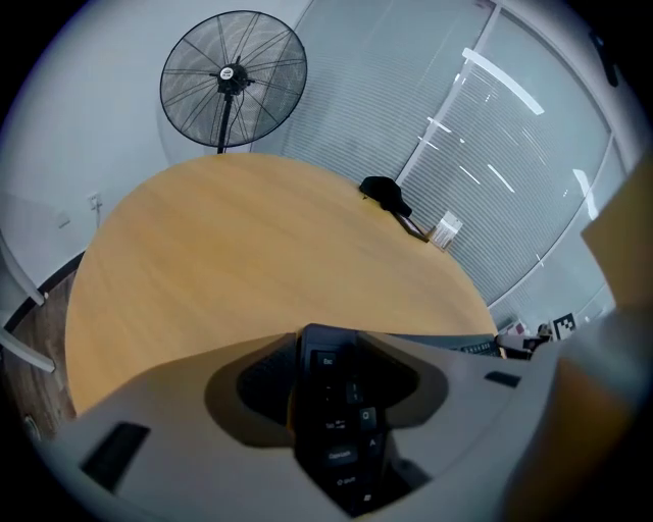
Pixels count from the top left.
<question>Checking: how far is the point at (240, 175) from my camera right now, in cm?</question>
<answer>26.4 cm.</answer>
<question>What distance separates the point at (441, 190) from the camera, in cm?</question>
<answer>66.1 cm.</answer>
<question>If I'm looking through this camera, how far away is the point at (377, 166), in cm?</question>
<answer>73.6 cm.</answer>
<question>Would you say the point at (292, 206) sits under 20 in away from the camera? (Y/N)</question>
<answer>Y.</answer>
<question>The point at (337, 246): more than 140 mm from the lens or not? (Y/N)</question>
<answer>Y.</answer>
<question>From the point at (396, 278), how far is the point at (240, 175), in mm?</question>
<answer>355 mm.</answer>
